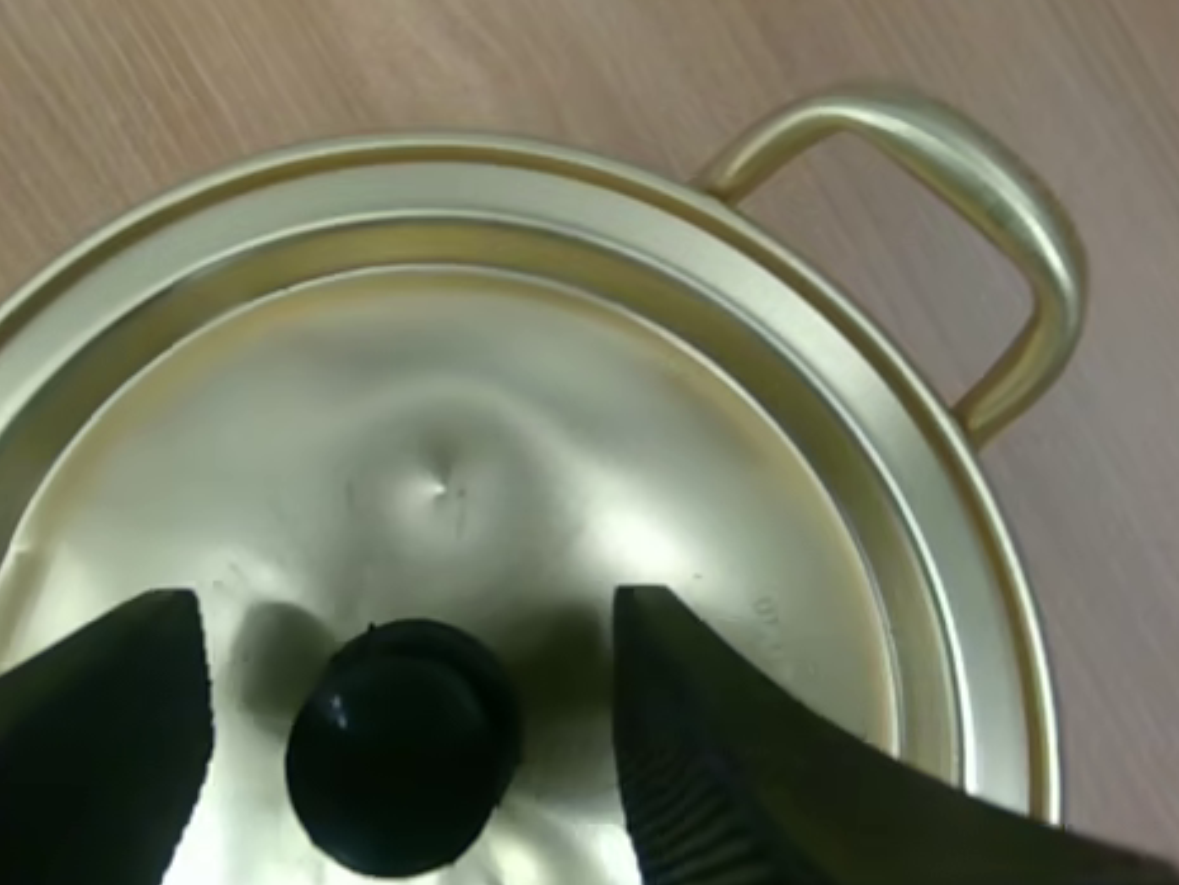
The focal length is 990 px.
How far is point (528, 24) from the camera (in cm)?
22.6
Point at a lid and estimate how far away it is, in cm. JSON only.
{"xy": [472, 384], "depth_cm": 14.3}
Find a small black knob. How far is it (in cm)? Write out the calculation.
Location: (404, 744)
Opposite edges: (338, 858), (471, 636)
Span in pixels = √((471 - 338)² + (858 - 636)²) = 259 px
Physical span ≈ 2.9 cm
Depth = focal length × physical span / span in pixels = 990 × 2.9 / 259 = 11.1 cm
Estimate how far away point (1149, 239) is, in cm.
21.8
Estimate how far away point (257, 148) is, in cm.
22.1
